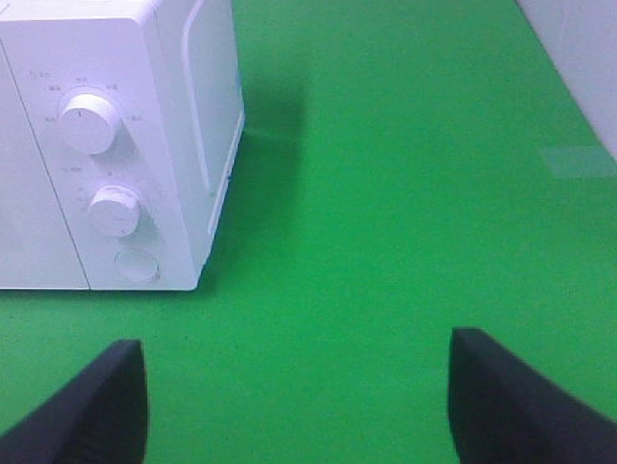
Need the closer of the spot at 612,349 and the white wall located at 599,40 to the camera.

The spot at 612,349 is closer to the camera.

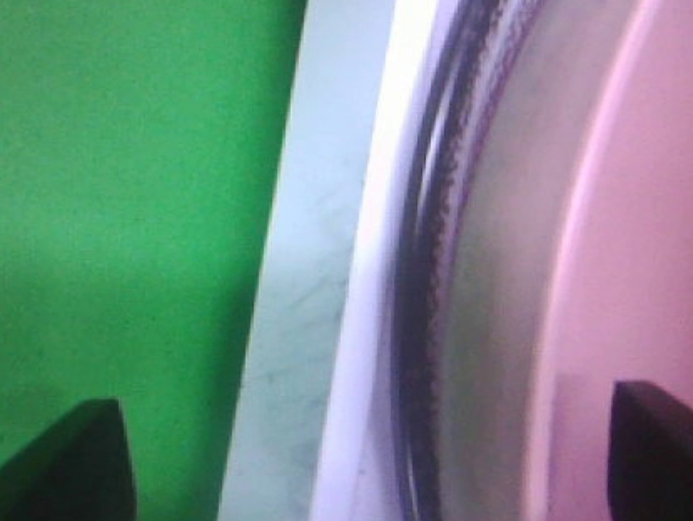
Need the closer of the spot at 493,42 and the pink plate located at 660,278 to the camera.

The spot at 493,42 is closer to the camera.

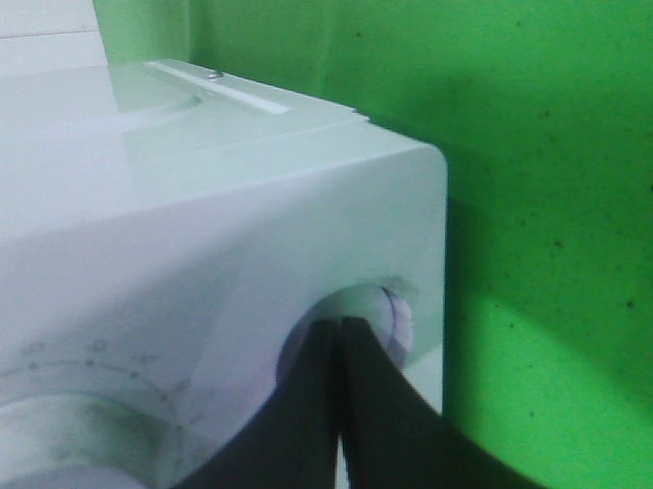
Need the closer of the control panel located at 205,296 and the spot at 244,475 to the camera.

The spot at 244,475 is closer to the camera.

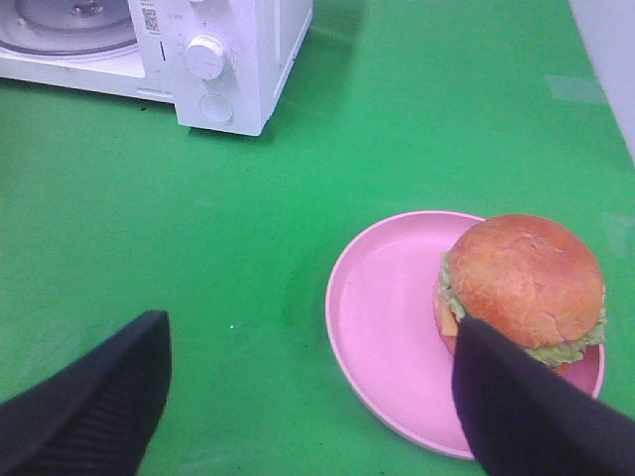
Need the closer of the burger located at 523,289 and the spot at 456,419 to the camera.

The burger located at 523,289 is closer to the camera.

